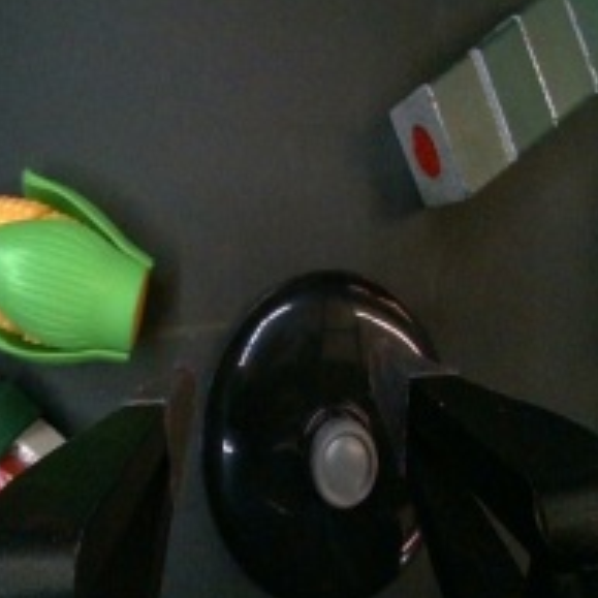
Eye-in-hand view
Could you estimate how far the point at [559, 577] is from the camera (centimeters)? Around 7.3 cm
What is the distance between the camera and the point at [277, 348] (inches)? Around 8.1 in
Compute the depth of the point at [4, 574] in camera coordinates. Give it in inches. Around 2.6 in
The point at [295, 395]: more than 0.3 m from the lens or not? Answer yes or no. No
